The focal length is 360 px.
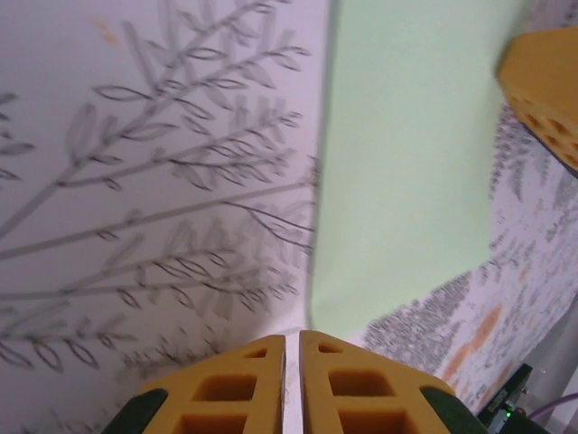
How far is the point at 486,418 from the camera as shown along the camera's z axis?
1.253ft

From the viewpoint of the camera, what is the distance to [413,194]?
0.12 m

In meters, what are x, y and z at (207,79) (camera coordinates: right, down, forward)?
(-0.014, -0.025, 0.063)

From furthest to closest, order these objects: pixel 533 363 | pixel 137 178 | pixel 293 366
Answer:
pixel 533 363, pixel 293 366, pixel 137 178

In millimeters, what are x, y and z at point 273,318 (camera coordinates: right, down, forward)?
(-3, 28, 99)

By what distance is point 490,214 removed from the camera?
0.18 meters

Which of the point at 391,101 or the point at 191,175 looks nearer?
the point at 191,175

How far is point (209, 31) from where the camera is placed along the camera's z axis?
6.0 centimetres

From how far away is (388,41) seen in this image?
0.288 ft

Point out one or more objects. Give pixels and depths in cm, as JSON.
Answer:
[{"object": "floral tablecloth", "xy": [136, 181], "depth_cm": 6.2}]

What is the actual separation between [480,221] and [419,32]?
0.11 meters

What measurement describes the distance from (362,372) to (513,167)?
15.2cm

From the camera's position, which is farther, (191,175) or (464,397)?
(464,397)

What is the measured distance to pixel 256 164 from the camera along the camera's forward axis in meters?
0.08

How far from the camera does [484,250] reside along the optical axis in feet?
0.63

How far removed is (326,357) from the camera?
7.4 centimetres

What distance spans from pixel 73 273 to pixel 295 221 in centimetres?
5.0
